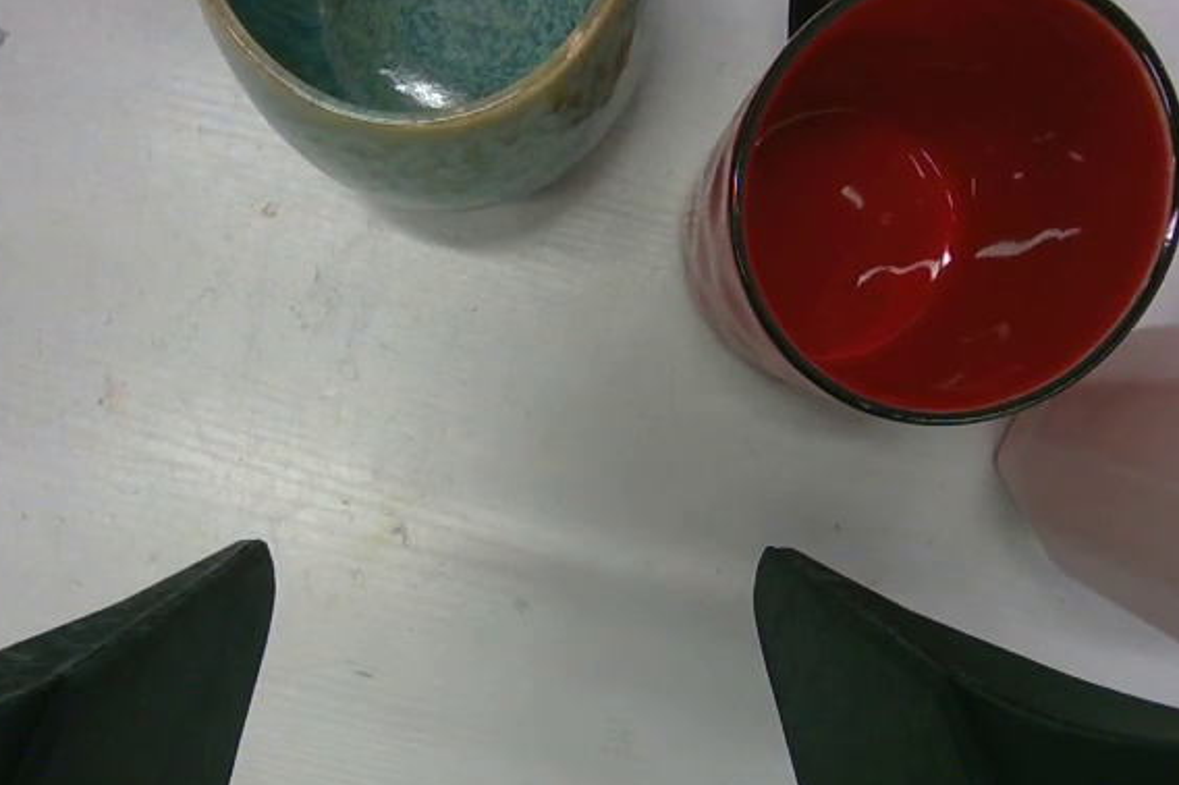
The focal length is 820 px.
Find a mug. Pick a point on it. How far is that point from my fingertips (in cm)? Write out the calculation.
Where the fingertips would meet: pixel (513, 561), depth: about 14.9 cm
Mug: pixel (937, 217), depth: about 23.2 cm
Ahead = object depth - fingertip depth = 23.2 - 14.9 = 8.3 cm
Right of the fingertips: about 12.0 cm
Down from the fingertips: about -8.8 cm
Straight-line distance = sqrt(ahead^2 + right^2 + down^2) = sqrt(8.3^2 + 12.0^2 + (-8.8)^2) = 17.0 cm
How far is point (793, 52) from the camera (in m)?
0.15
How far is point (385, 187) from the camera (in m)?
0.19
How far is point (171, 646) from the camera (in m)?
0.10
